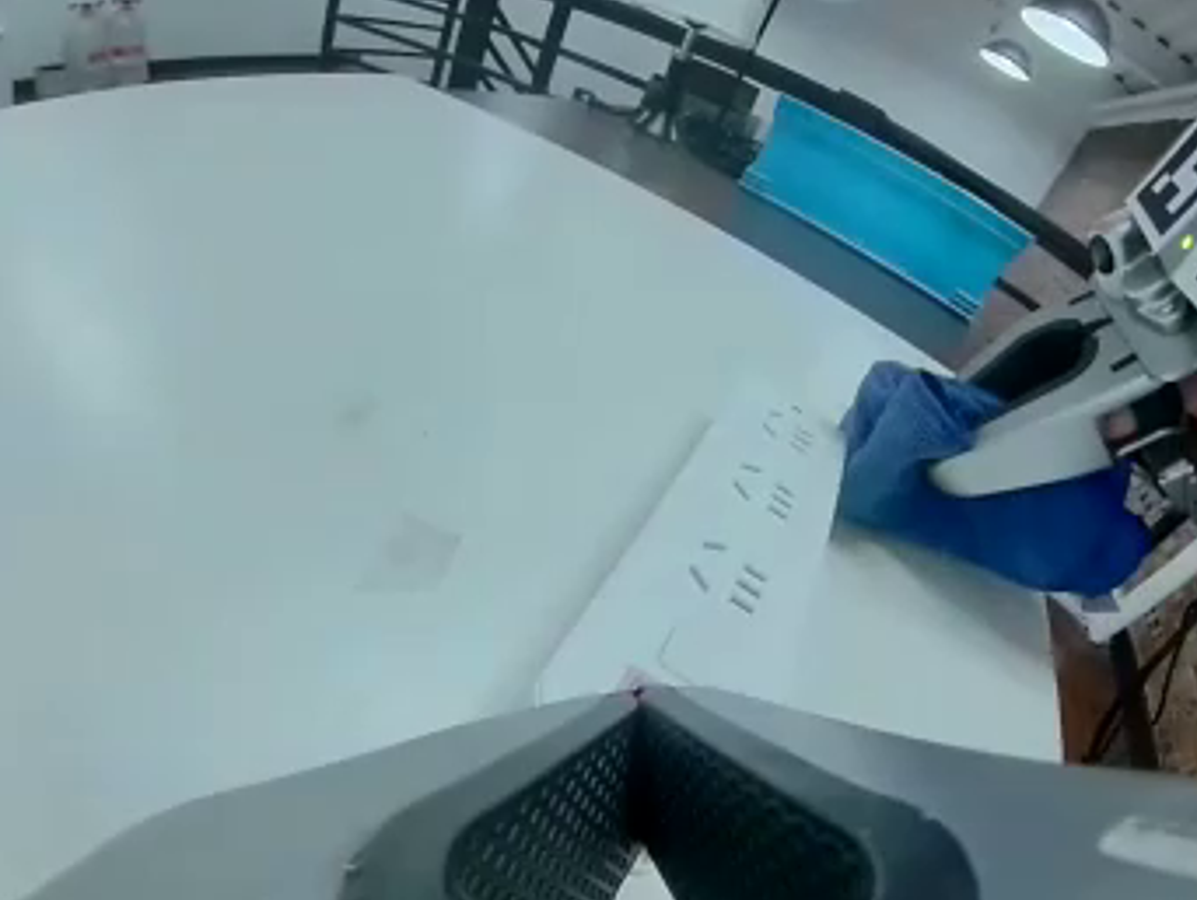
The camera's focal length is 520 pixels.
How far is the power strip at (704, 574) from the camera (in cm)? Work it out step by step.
True span ≈ 5.7 cm
Edges: (637, 529), (799, 639)
Span in pixels = sqrt((799 - 637)^2 + (639 - 529)^2) = 196 px
Distance = focal length * true span / span in pixels = 520 * 5.7 / 196 = 15.1 cm
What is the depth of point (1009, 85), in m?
3.666
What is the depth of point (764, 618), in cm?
14.1
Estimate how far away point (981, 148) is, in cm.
403.9
